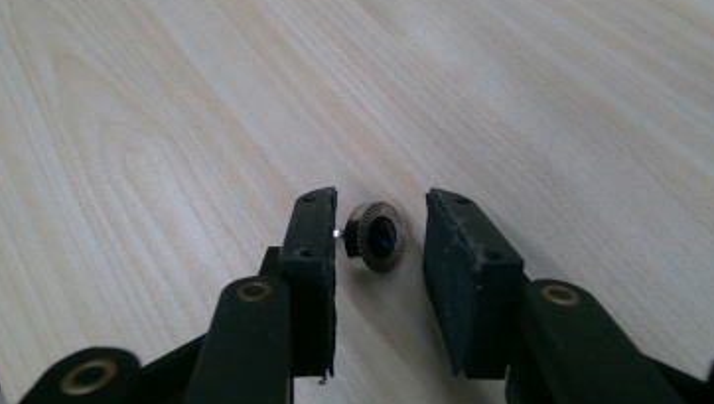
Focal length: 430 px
Q1. Please compare the spot at pixel (66, 131) and the spot at pixel (711, 113) and say which is nearer to the camera. Use a full sentence.
A1. Looking at the spot at pixel (66, 131) and the spot at pixel (711, 113), what sits nearer the lens is the spot at pixel (711, 113).

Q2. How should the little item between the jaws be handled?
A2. Grip it gently by its sides.

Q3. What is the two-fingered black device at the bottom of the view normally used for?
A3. It is normally used for gripping and picking up objects.

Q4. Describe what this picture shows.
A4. A small round metallic part with a textured rim and a dark center sits between two black gripper fingers above a light wood-grain surface.

